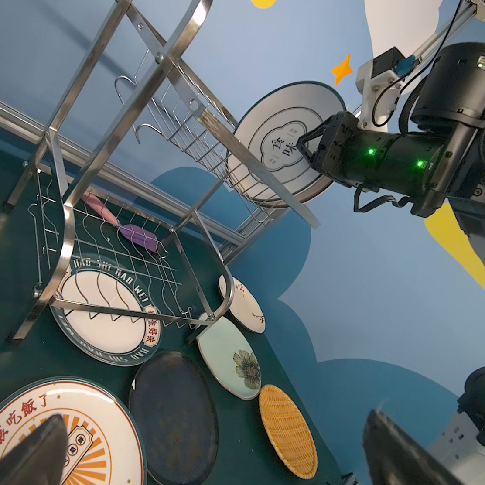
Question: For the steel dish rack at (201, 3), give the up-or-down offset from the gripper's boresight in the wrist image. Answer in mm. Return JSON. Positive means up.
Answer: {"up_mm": 157}

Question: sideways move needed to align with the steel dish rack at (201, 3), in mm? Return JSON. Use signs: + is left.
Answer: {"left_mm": 8}

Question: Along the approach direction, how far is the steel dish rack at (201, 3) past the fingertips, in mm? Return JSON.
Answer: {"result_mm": 252}

